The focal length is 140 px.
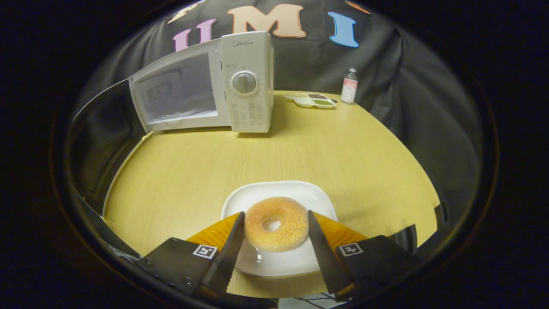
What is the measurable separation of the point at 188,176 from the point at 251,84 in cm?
22.1

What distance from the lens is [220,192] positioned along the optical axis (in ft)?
0.645

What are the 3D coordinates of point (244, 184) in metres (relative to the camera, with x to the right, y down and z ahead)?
(-0.048, 0.049, 0.210)

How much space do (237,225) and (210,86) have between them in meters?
0.315

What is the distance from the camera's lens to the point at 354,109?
484 millimetres

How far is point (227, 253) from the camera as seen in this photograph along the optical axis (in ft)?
0.222

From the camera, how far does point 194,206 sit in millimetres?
173

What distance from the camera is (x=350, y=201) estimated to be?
0.183 m

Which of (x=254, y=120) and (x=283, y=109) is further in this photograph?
(x=283, y=109)

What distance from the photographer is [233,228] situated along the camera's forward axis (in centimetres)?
10.5

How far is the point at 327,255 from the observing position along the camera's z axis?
6.4 centimetres

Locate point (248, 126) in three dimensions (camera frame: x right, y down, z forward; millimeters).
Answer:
(-57, -75, 282)

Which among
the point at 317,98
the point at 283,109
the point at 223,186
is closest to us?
the point at 223,186

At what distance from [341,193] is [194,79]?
1.331 ft

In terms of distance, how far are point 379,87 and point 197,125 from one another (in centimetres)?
96.0

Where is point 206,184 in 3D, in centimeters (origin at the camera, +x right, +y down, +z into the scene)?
(-11.5, 5.2, 20.7)

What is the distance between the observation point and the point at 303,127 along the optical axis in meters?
0.343

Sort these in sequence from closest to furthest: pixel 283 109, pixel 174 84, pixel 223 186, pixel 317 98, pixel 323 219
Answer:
pixel 323 219
pixel 223 186
pixel 174 84
pixel 283 109
pixel 317 98

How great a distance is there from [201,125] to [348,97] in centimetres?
59.0

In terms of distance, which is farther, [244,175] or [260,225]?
[244,175]

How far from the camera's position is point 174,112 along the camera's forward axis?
298mm

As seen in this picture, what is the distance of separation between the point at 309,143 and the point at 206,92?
27.7cm

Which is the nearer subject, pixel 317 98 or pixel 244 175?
pixel 244 175
